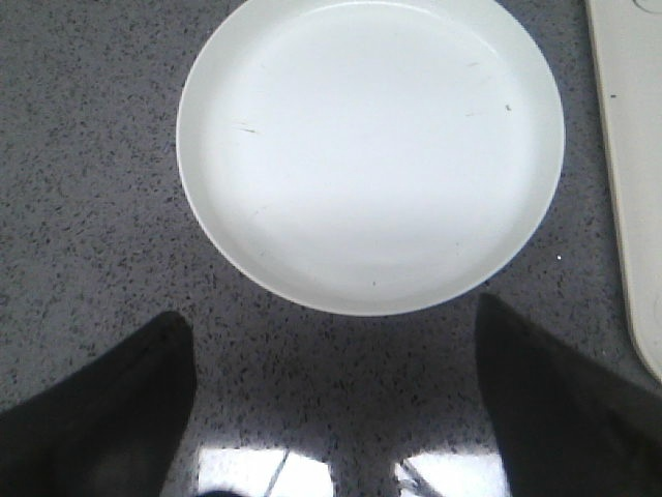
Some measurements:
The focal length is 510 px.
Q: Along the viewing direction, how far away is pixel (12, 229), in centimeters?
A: Around 26.1 cm.
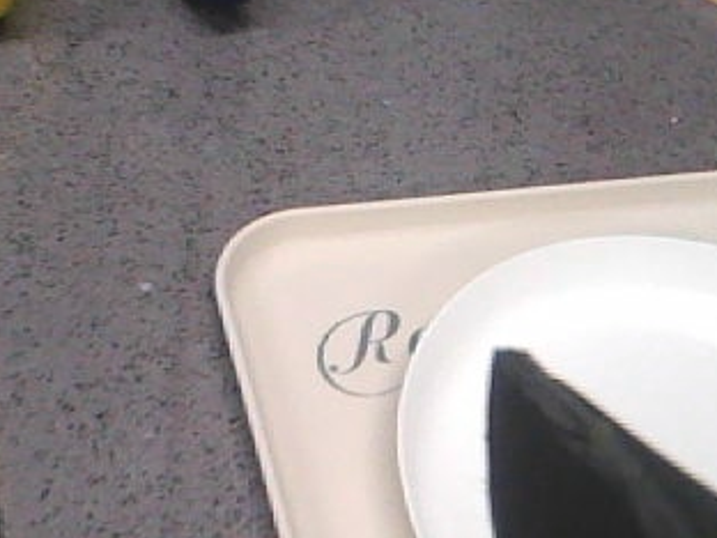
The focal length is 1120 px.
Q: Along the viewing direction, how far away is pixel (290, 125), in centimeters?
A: Around 42.3 cm.
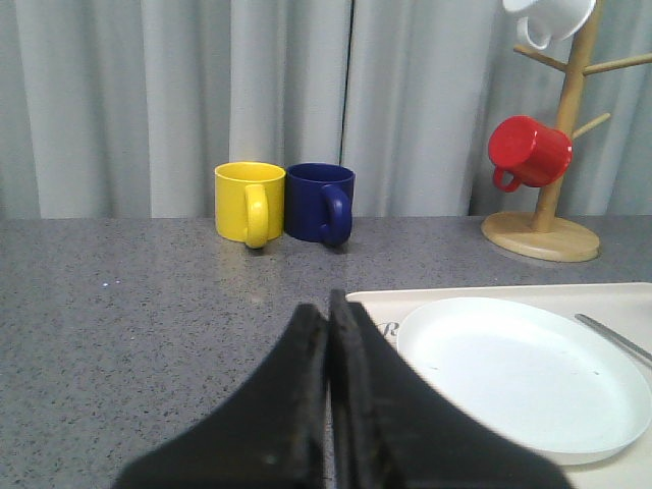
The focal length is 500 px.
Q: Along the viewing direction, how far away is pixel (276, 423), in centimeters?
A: Around 6.9 cm.
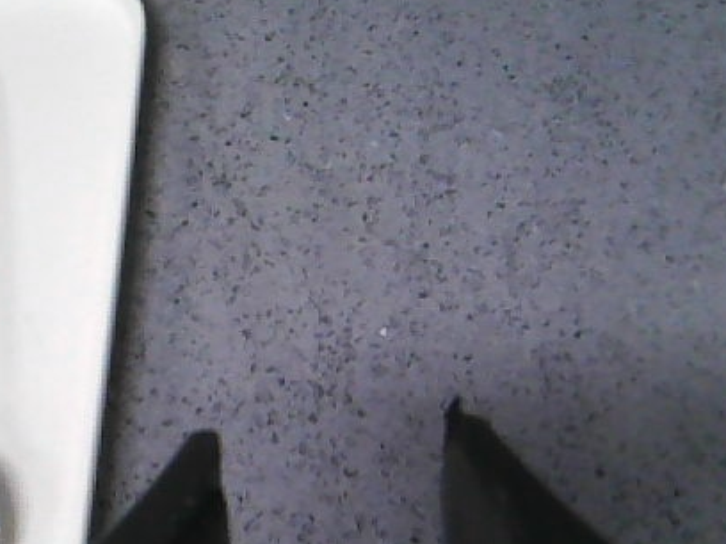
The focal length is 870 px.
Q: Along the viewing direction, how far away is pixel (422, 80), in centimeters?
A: Around 30.7 cm.
